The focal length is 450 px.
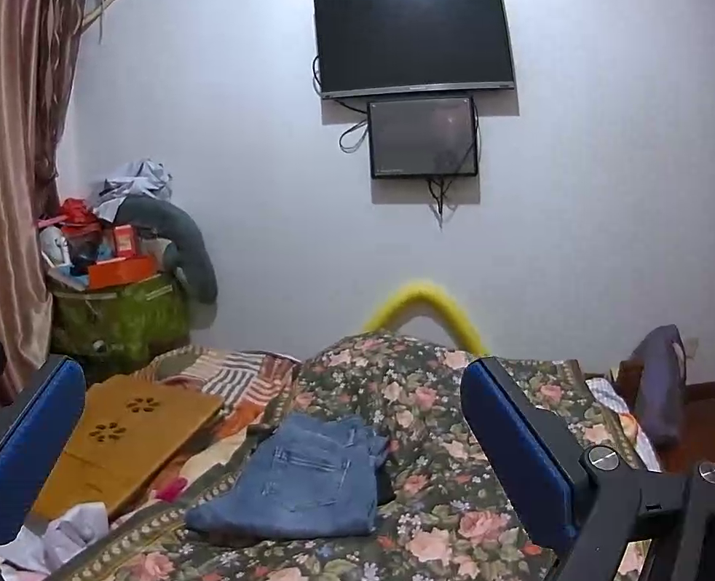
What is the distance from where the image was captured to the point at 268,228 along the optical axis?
1796mm

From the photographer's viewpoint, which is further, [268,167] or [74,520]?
[268,167]

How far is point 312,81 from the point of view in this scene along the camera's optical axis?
1.608 metres

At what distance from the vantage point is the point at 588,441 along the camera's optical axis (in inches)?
26.15

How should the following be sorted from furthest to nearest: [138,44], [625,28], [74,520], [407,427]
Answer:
[138,44] → [625,28] → [407,427] → [74,520]

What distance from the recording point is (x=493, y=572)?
0.443 m

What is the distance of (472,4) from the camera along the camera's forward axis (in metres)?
1.351

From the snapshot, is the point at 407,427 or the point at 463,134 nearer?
the point at 407,427

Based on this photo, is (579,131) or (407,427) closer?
(407,427)

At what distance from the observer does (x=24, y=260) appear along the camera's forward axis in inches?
56.82

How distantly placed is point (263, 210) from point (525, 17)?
1.314 metres

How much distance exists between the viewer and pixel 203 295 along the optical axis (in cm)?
184.4

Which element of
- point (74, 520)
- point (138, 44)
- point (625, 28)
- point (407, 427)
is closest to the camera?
point (74, 520)

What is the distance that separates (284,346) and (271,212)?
575mm

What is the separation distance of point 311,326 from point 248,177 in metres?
0.672

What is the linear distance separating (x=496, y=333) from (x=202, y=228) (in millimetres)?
1306

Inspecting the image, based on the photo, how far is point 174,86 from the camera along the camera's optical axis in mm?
1707

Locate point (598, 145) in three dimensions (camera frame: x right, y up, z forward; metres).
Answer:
(0.942, 0.505, 1.470)

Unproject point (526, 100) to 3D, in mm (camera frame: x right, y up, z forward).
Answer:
(656, 669, 1482)

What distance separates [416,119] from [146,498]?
1.414 meters

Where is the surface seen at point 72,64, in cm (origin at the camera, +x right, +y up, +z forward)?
(-137.3, 110.4, 167.5)

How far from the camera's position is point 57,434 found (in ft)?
0.311

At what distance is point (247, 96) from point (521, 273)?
1300 millimetres
